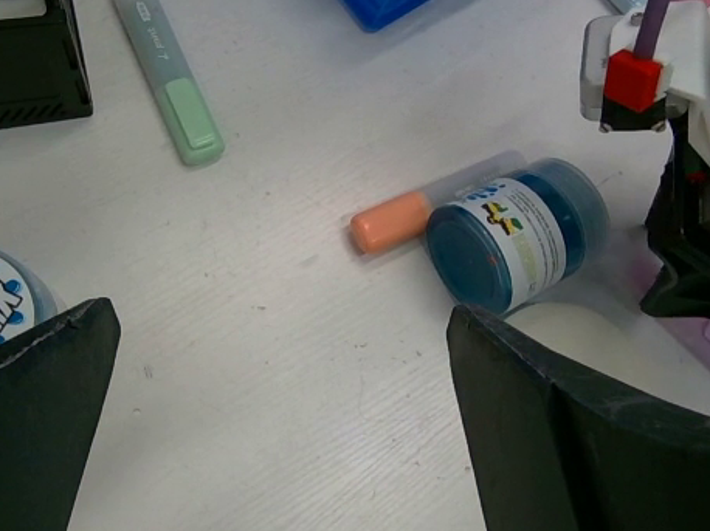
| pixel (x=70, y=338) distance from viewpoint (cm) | 11.9 |
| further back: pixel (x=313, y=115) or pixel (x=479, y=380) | pixel (x=313, y=115) |
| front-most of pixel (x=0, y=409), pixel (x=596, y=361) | pixel (x=0, y=409) |
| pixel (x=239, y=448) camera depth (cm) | 30.4 |
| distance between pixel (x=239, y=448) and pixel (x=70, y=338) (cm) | 20.0 |
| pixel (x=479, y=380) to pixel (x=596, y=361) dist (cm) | 26.1 |
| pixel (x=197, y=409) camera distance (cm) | 30.2 |
